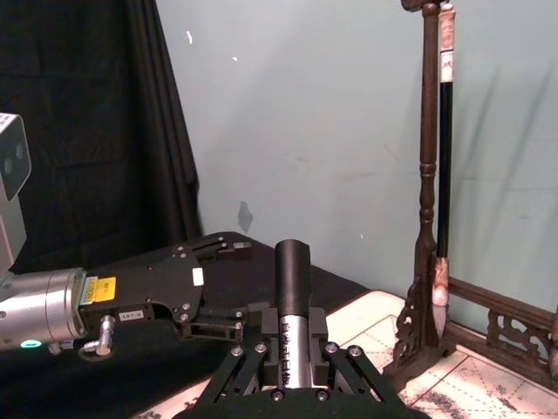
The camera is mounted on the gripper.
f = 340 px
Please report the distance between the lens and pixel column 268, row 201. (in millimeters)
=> 688 millimeters
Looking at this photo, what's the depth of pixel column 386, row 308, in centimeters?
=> 44.7 centimeters
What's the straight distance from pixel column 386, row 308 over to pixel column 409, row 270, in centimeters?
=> 5.9 centimeters
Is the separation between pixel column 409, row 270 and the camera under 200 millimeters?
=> no
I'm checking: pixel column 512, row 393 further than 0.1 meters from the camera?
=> yes
